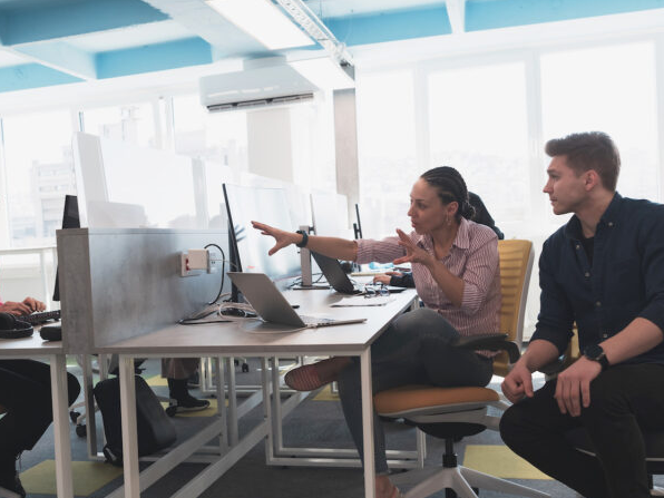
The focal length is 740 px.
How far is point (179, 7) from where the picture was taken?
5247 mm

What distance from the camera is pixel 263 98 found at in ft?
20.0

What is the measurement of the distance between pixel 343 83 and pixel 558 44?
1.93 m

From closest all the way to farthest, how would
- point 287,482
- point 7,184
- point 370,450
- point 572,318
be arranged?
1. point 370,450
2. point 572,318
3. point 287,482
4. point 7,184

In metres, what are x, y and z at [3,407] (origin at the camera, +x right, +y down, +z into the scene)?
(-1.07, 0.51, 2.31)

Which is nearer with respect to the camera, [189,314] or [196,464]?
[189,314]

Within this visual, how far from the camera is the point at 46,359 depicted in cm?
196

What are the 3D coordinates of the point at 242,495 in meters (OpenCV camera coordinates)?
(-0.34, 0.93, 2.73)

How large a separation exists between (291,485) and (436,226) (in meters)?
1.13

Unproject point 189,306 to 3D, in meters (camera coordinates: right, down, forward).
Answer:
(-0.50, 0.20, 2.57)

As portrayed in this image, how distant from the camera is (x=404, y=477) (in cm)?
240

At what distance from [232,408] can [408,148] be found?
4456mm

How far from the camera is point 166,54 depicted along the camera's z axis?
6.99 meters

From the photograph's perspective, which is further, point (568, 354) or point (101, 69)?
point (101, 69)

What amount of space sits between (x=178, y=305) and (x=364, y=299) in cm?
77

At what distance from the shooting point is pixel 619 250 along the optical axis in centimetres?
199

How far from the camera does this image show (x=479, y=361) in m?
2.23

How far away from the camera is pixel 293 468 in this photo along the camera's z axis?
3064mm

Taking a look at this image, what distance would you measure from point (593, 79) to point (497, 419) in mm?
5267

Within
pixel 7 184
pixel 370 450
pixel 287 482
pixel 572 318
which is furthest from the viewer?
pixel 7 184

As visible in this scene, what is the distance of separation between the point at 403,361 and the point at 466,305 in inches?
16.6

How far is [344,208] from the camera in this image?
6.10 m

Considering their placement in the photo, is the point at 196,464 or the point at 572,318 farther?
the point at 196,464
